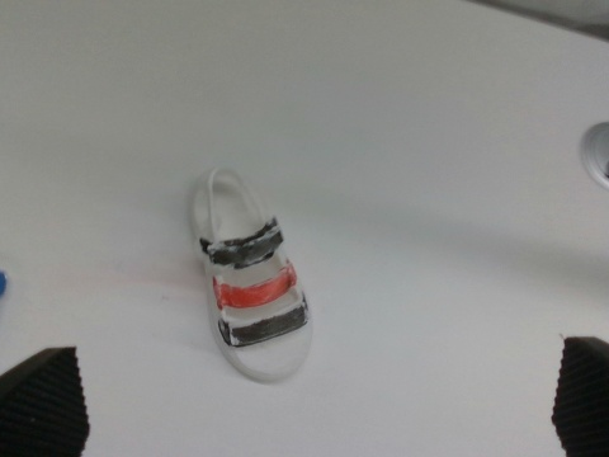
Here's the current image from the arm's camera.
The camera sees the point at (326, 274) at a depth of 37 cm.
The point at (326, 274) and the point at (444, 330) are 8 cm apart.
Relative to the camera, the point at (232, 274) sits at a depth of 31 cm.
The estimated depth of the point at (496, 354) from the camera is 37 cm.
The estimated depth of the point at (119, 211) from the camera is 36 cm.
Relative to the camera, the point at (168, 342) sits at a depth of 34 cm.
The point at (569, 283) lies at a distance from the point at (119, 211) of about 30 cm.
